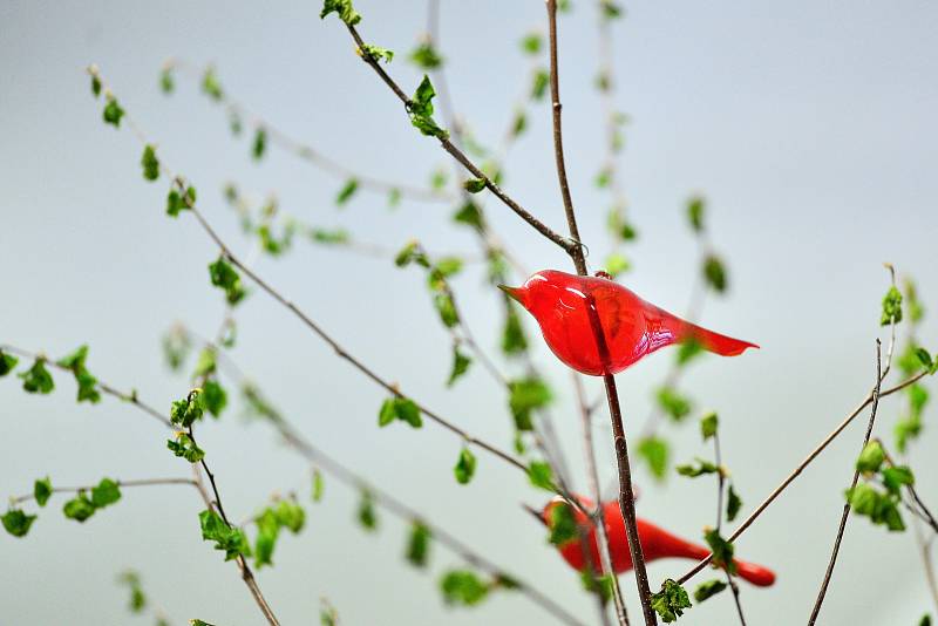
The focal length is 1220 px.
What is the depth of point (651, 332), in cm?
49.4
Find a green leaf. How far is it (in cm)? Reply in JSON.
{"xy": [425, 110], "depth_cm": 48.9}
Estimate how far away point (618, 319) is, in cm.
48.2
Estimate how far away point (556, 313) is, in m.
0.484
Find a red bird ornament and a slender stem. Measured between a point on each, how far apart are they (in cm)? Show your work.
Red bird ornament: at (614, 319), depth ≈ 48.2 cm
Slender stem: at (801, 469), depth ≈ 49.6 cm
Offset in the image plane ≈ 9.9 cm
Depth offset = 49.6 − 48.2 = 1.4 cm
Total distance = √(offset in the image plane² + depth offset²) = √(9.9² + 1.4²) = 10.0 cm
